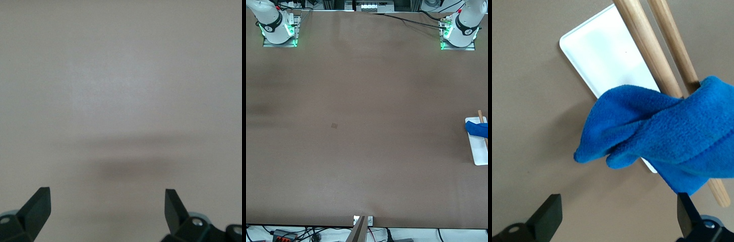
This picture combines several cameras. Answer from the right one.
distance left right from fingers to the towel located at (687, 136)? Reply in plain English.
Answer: Should be 0.048 m right.
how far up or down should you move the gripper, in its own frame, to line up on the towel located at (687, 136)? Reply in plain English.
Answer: Jog 0.055 m up.
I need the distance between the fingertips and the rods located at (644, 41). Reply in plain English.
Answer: 0.124 m, roughly.
